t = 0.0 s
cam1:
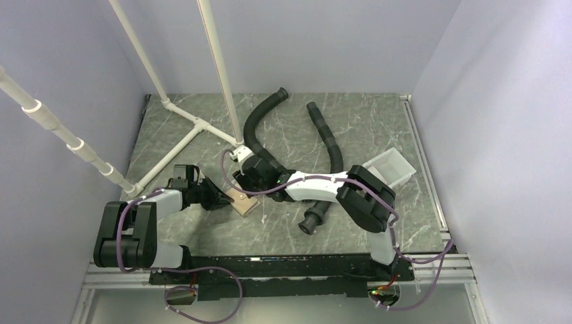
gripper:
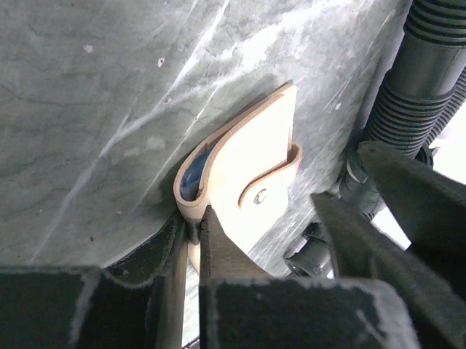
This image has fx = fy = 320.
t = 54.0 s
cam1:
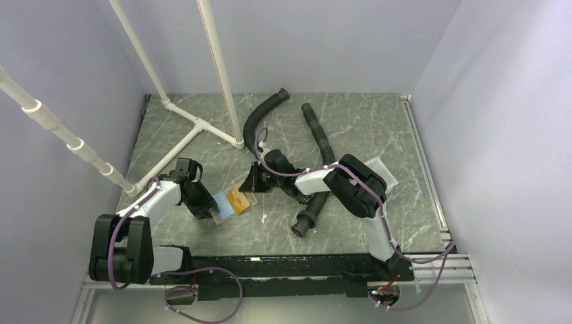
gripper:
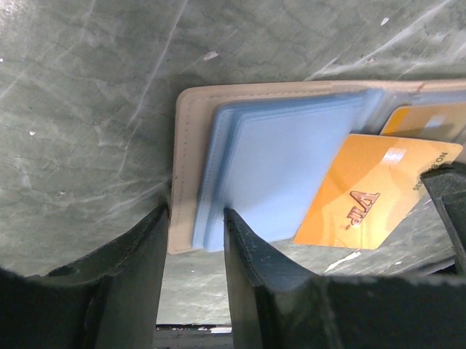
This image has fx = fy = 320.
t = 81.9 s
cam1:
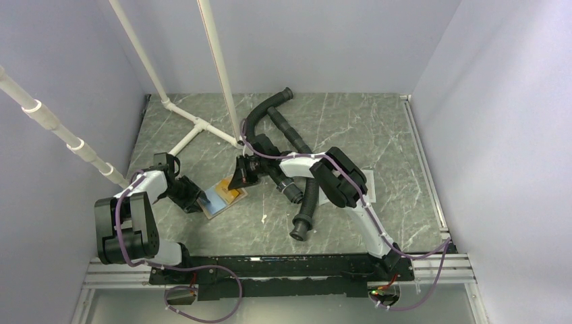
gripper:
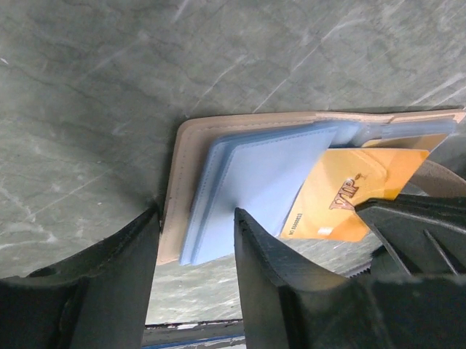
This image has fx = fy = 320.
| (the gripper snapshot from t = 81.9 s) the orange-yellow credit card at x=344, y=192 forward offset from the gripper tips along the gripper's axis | 0.8 inches |
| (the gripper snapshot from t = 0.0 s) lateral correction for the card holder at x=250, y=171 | right |
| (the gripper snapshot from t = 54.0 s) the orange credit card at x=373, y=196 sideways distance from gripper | right: 3.6 inches |
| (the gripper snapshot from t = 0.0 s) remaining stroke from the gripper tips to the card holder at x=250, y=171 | 0.8 inches |
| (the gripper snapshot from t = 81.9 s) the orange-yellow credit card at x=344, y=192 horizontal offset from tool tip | right: 3.2 inches |
